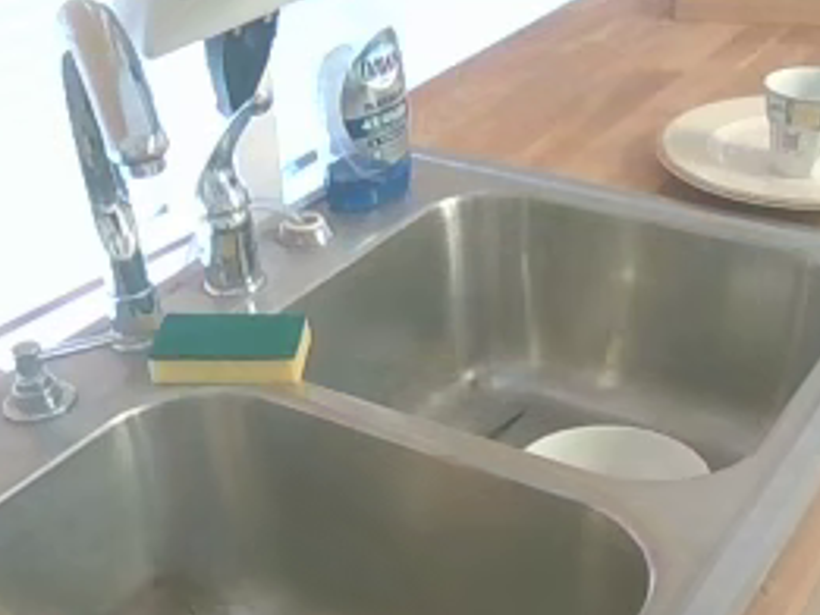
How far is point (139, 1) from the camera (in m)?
0.760
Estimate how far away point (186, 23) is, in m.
0.795
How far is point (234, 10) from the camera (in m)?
0.820
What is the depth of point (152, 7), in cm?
76.3
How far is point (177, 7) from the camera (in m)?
0.779
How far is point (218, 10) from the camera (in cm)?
80.9
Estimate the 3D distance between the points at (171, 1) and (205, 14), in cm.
3.4
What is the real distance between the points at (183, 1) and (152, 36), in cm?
2.9
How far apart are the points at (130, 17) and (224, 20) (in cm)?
6.9
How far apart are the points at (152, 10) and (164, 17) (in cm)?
1.3
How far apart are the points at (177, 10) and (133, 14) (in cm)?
2.8
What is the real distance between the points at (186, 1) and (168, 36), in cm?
2.5
